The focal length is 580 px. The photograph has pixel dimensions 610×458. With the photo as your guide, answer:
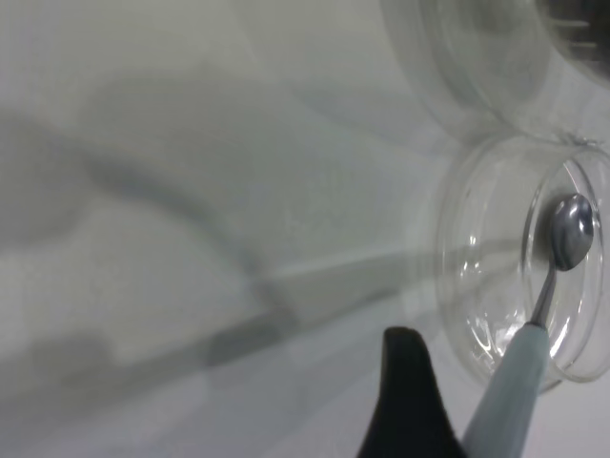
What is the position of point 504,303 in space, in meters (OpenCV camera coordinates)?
(0.070, 0.025, 0.213)

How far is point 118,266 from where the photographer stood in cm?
12.6

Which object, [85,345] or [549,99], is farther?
[549,99]

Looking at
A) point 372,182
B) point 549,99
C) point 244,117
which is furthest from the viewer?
point 549,99

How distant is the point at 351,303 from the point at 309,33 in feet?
0.248

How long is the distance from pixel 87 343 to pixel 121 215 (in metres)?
0.028

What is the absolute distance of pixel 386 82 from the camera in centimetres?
17.5

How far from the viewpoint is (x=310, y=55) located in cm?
15.8

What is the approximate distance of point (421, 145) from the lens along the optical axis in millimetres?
186

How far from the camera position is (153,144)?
13.1 cm

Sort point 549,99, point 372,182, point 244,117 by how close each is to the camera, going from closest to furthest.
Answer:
point 244,117, point 372,182, point 549,99

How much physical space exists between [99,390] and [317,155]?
0.263 feet

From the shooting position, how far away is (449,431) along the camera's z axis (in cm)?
8.5

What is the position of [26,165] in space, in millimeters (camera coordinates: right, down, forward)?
(-55, -14, 115)

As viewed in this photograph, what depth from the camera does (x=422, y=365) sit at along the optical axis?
10.5cm

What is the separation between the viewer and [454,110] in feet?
0.638

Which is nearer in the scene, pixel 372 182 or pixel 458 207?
pixel 372 182

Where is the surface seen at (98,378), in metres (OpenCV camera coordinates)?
(-0.045, 0.030, 0.124)

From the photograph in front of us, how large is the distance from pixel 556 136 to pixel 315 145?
12.2 cm

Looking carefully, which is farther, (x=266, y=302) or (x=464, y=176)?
(x=464, y=176)

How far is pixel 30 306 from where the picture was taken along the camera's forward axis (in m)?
0.115

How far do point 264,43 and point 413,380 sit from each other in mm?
93
